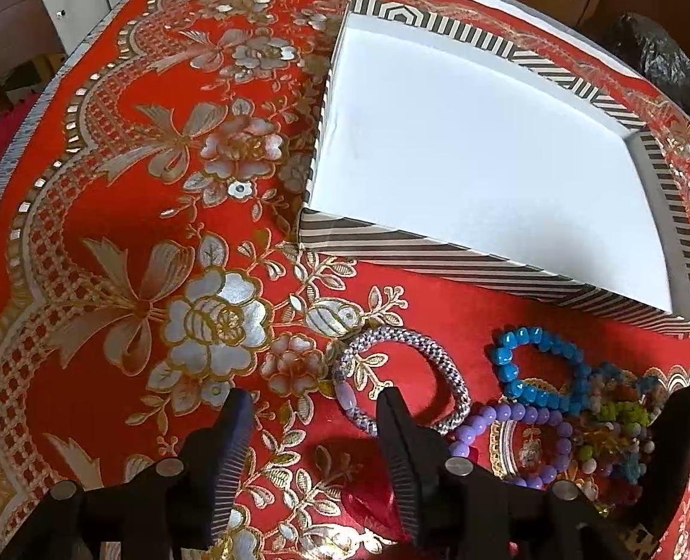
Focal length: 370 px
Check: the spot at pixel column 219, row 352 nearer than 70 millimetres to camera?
No.
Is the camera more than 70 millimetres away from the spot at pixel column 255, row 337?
Yes.
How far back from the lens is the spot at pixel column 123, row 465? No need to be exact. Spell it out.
One hundred twenty-four millimetres.
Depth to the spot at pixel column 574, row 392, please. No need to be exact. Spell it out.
One hundred seventy-five millimetres.
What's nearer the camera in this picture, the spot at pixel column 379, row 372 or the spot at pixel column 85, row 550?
The spot at pixel column 85, row 550.
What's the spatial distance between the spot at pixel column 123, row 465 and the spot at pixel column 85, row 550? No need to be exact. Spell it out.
Ninety-two millimetres.
